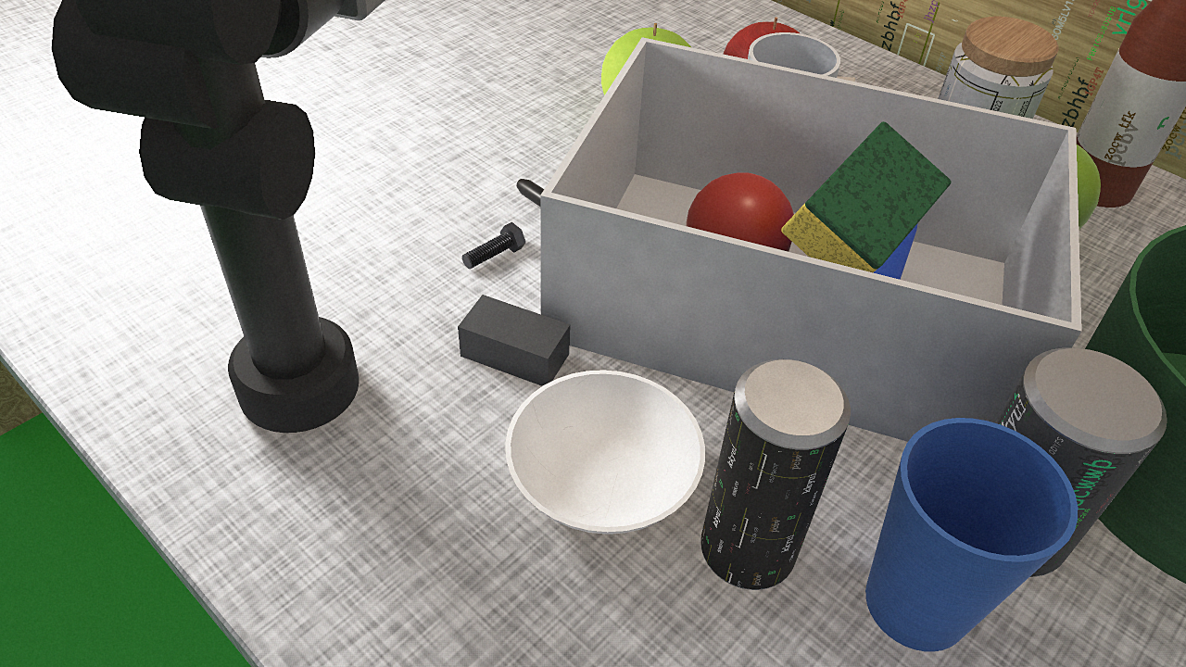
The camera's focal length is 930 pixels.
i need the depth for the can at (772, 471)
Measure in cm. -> 42.1
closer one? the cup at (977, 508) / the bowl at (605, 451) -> cup
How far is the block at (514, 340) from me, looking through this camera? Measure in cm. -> 58.4
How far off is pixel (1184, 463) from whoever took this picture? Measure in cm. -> 47.7
